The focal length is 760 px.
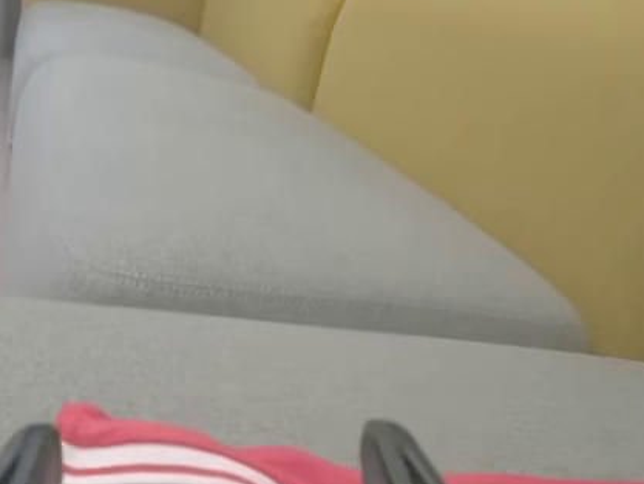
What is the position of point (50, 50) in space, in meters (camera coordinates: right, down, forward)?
(-0.575, -0.405, 1.625)

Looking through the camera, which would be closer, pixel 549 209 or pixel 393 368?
pixel 393 368

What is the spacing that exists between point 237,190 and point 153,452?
55.2 centimetres

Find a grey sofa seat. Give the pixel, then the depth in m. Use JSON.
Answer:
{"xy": [212, 190], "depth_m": 0.761}

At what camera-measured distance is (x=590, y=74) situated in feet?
3.118

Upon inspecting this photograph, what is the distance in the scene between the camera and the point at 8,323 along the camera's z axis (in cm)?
37.8

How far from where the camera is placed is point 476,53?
117.5cm

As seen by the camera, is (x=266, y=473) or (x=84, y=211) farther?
(x=84, y=211)

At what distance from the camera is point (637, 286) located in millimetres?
816

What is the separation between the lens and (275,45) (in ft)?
6.455

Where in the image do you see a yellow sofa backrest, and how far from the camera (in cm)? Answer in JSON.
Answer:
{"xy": [610, 113], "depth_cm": 90.3}

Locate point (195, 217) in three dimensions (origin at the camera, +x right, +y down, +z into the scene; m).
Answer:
(-0.115, -0.022, 0.690)

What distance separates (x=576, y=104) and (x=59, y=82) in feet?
2.521

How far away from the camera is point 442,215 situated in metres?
0.949

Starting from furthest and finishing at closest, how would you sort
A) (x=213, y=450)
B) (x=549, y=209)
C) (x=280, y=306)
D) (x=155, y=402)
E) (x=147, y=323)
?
(x=549, y=209) > (x=280, y=306) > (x=147, y=323) > (x=155, y=402) > (x=213, y=450)

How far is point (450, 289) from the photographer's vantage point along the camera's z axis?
724mm

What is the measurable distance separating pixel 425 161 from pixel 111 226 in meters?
0.692

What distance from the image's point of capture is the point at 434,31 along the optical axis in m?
1.297

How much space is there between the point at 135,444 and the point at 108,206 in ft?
1.555
